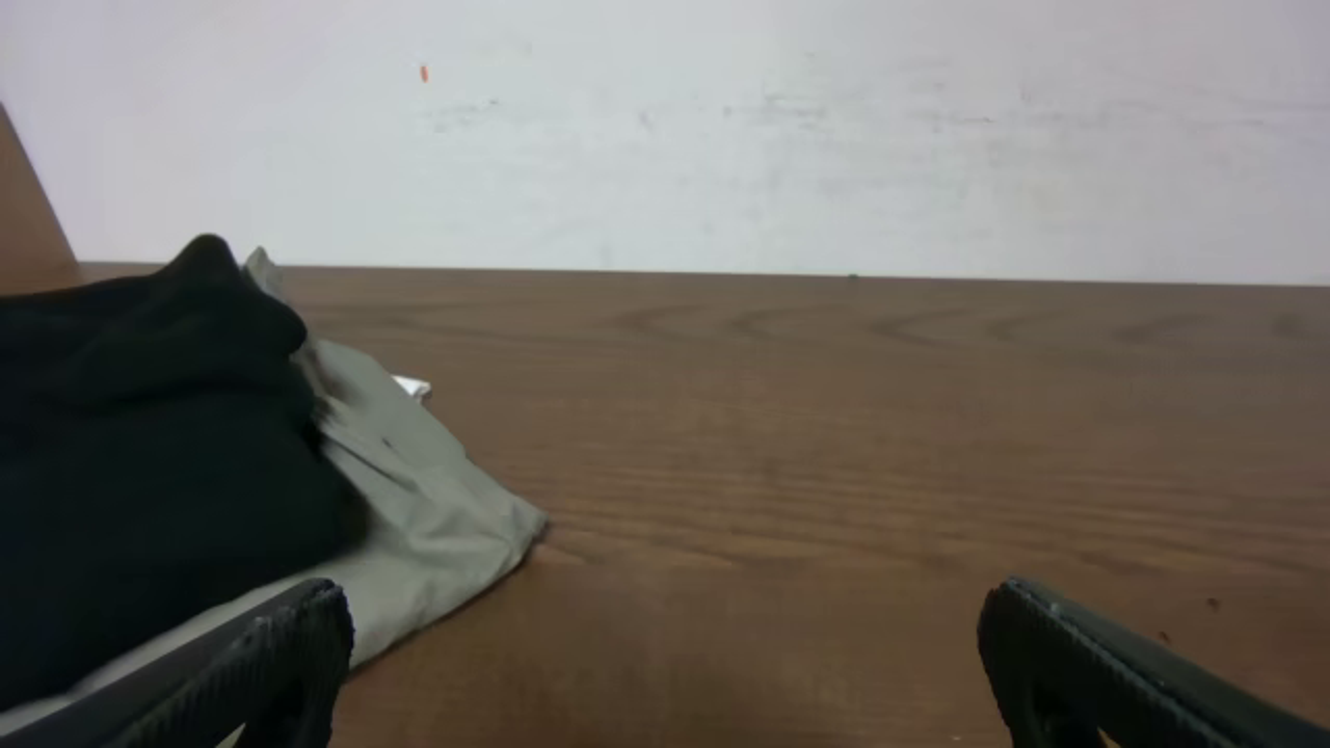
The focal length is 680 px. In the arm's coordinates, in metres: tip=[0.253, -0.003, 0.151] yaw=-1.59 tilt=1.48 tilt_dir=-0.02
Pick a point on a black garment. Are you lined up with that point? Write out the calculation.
Black garment: pixel (177, 499)
Where the gripper would land if it went straight down: below the picture
Error right in the picture ≈ -0.173 m
Error up in the picture ≈ 0.117 m
Picture right, in the arm's axes = (cos(yaw), sin(yaw)) = (cos(-1.59), sin(-1.59)) = (-0.019, -1.000)
Picture up, in the arm's axes = (-sin(yaw), cos(yaw)) = (1.000, -0.019)
Move = error right × picture right + error up × picture up = -0.173 × (-0.019, -1.000) + 0.117 × (1.000, -0.019) = (0.120, 0.171) m
Target = tip + move = (0.253, -0.003) + (0.120, 0.171) = (0.373, 0.168) m
Length of the move = √(0.120² + 0.171²) = 0.209 m
Lined up (within 0.02 m)? 0.209 ≥ 0.02, so no
